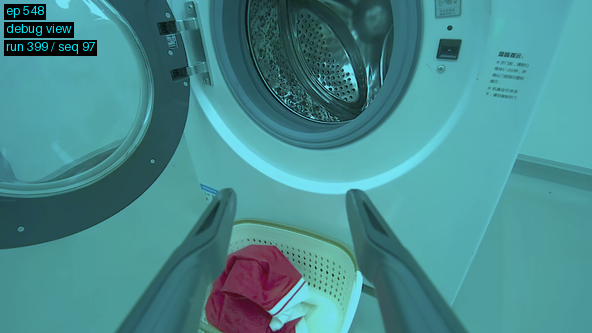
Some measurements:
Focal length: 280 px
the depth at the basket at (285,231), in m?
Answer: roughly 0.522 m
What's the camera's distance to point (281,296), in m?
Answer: roughly 0.445 m
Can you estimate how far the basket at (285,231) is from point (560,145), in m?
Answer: roughly 0.808 m
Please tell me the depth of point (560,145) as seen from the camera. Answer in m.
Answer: roughly 0.788 m
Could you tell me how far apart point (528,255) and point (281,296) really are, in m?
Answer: roughly 0.574 m
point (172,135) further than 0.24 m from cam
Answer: yes
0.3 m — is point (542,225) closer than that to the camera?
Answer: no
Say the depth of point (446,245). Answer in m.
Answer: roughly 0.408 m
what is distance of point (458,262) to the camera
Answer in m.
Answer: roughly 0.411 m
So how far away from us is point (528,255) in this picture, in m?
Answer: roughly 0.628 m
